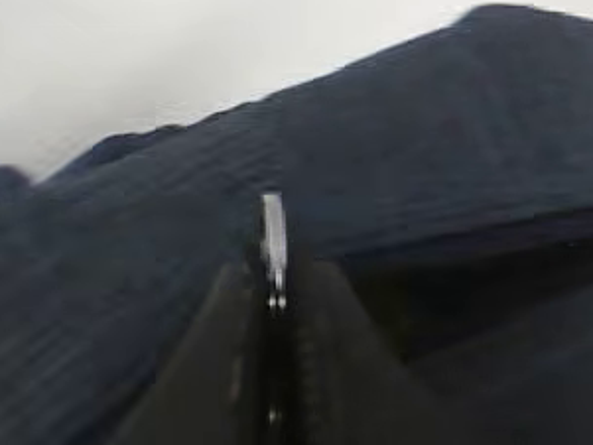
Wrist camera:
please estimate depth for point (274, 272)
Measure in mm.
115 millimetres
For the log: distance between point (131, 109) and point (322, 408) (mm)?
346 millimetres
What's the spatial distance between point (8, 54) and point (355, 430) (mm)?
377 millimetres
